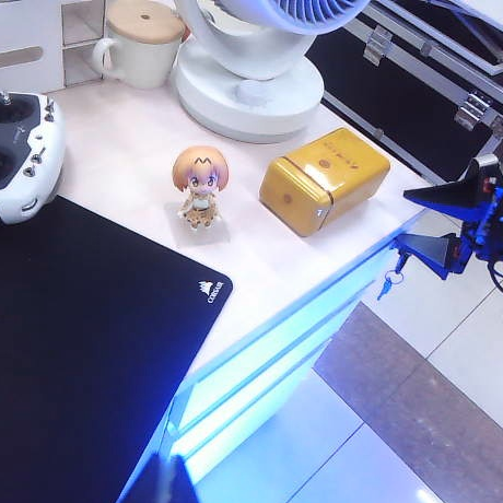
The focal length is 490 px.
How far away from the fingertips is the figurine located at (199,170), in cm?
The fingertips are 39.7cm from the figurine located at (199,170).
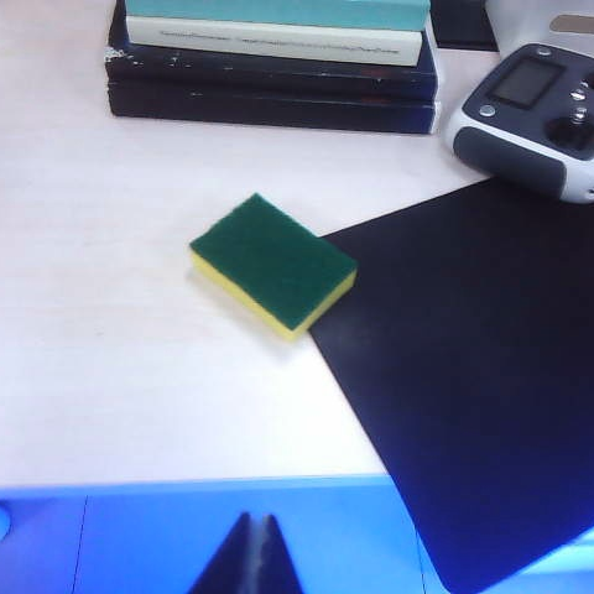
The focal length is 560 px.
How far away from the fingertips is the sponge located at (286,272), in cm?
The fingertips are 30.4cm from the sponge located at (286,272).
